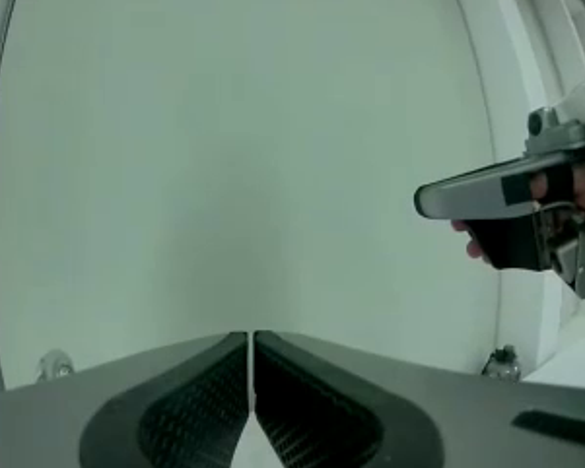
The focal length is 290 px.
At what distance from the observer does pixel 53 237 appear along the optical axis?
46.1 cm

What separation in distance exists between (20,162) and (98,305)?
333mm

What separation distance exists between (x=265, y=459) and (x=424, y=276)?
64.6cm

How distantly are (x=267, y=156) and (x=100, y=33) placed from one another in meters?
0.473

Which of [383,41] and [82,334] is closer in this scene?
[82,334]

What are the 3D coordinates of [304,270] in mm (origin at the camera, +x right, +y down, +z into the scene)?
(27, 85, 677)

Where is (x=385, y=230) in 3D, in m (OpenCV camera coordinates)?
(0.247, -0.008, 0.773)

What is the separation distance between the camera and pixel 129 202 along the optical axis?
51.8 centimetres

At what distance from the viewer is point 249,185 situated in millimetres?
616

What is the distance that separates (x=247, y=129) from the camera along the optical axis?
0.608 m

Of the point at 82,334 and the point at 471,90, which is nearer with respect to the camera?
the point at 82,334

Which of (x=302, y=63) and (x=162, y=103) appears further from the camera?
(x=302, y=63)

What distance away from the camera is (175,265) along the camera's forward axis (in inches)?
22.13

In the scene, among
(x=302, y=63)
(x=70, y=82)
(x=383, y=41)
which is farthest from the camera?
(x=383, y=41)

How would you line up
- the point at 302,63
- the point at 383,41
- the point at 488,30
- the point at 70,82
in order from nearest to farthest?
the point at 70,82 → the point at 302,63 → the point at 383,41 → the point at 488,30

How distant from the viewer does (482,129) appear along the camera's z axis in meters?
0.987

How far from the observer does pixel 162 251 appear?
0.550m

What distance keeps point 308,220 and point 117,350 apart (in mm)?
499

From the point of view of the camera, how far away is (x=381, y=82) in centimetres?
76.5

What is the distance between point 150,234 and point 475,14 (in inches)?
56.67

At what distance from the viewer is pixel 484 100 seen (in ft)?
3.294

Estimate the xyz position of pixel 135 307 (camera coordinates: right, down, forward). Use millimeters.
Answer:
(-310, 156, 534)

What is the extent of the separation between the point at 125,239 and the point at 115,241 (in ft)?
0.065
